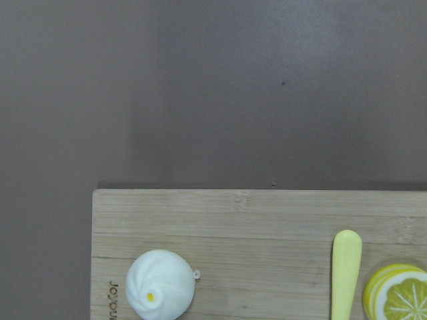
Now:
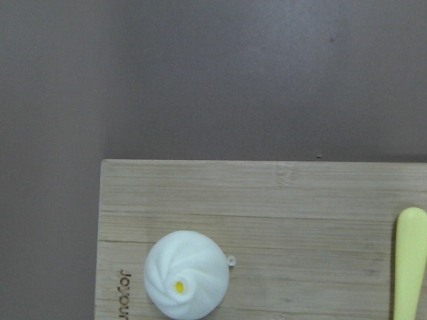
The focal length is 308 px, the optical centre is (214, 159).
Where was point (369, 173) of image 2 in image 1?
[311, 200]
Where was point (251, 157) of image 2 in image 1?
[217, 185]
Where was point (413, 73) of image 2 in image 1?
[353, 110]
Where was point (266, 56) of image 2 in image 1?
[228, 99]
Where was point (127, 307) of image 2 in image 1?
[116, 311]
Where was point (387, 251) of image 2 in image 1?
[327, 266]
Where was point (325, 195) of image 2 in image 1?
[275, 218]
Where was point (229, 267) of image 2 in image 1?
[195, 280]
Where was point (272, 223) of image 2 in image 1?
[231, 242]
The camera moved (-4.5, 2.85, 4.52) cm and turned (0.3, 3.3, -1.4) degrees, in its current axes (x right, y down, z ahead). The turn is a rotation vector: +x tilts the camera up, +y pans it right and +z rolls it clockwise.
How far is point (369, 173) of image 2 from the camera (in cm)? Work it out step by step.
Match in image 1: (311, 200)
Lens distortion: small
With the camera's turn undone = (311, 200) rotated by (-0.3, -3.3, 1.4) degrees = (291, 203)
Parallax in x = 291 - 369 = -78 px
Pixels from centre = 291 - 214 = 77 px
Depth = (focal length * move right - pixels from centre * move ahead) / parallax = (308 * (-4.5) - 77 * 4.52) / (-78) = (-1386 - 348.04) / (-78) = -1734.04 / (-78) = 22.2 cm
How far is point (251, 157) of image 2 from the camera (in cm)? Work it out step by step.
Match in image 1: (217, 185)
Lens distortion: small
With the camera's turn undone = (217, 185) rotated by (-0.3, -3.3, 1.4) degrees = (199, 187)
Parallax in x = 199 - 251 = -52 px
Pixels from centre = 199 - 214 = -15 px
Depth = (focal length * move right - pixels from centre * move ahead) / parallax = (308 * (-4.5) - (-15) * 4.52) / (-52) = (-1386 - (-67.8)) / (-52) = -1318.2 / (-52) = 25.4 cm
